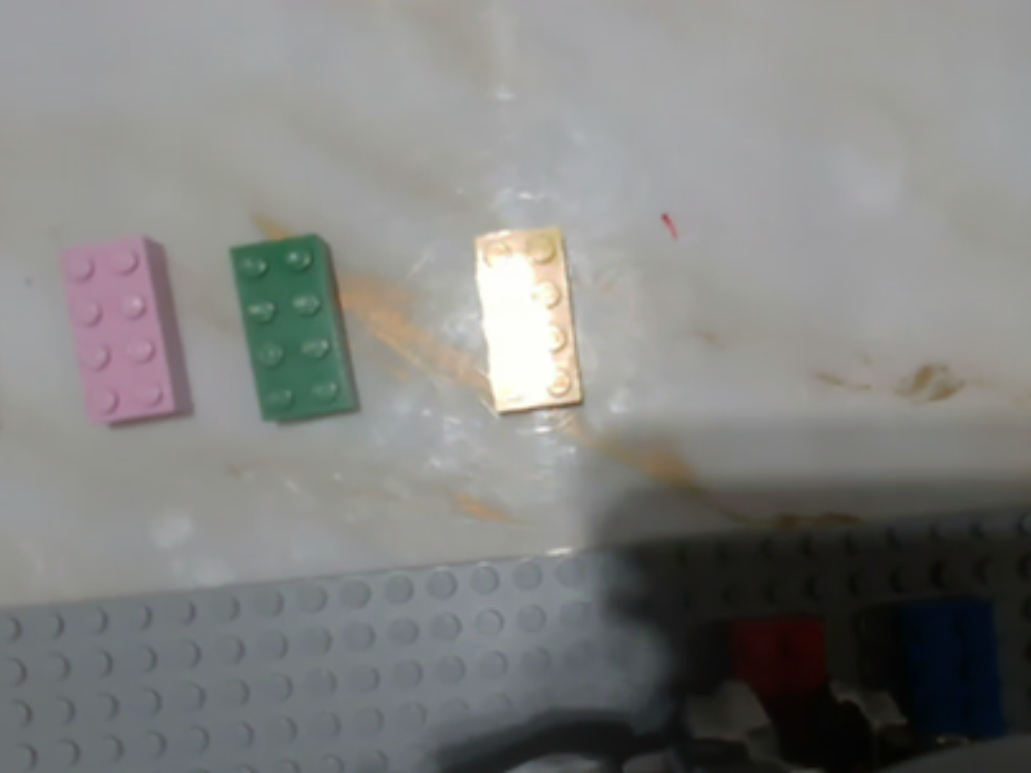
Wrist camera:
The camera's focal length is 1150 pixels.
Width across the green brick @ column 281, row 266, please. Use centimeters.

1.7 cm

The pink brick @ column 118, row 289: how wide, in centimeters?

1.8 cm

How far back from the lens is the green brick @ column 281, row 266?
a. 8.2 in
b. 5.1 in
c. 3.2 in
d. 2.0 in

a

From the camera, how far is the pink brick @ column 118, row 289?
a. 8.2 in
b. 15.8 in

a

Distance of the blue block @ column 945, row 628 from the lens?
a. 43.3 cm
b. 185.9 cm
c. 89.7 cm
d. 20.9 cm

d

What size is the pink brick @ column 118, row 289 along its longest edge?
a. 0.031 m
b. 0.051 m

a

